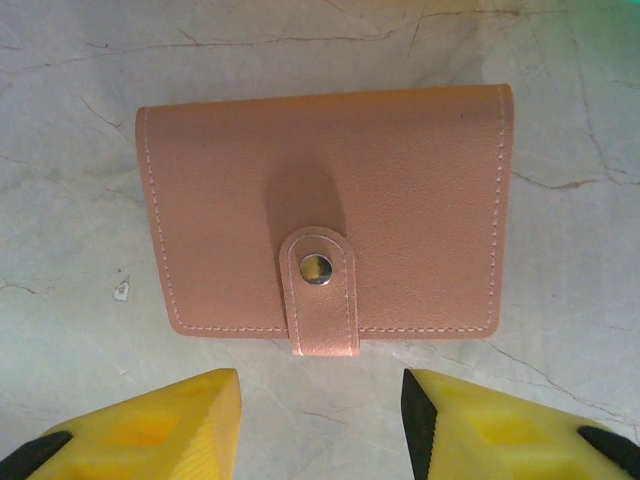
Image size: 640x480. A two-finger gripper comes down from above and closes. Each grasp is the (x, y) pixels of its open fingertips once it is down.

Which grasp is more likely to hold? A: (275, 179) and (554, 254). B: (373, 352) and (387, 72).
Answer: B

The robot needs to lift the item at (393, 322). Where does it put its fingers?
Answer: [[324, 70], [384, 344]]

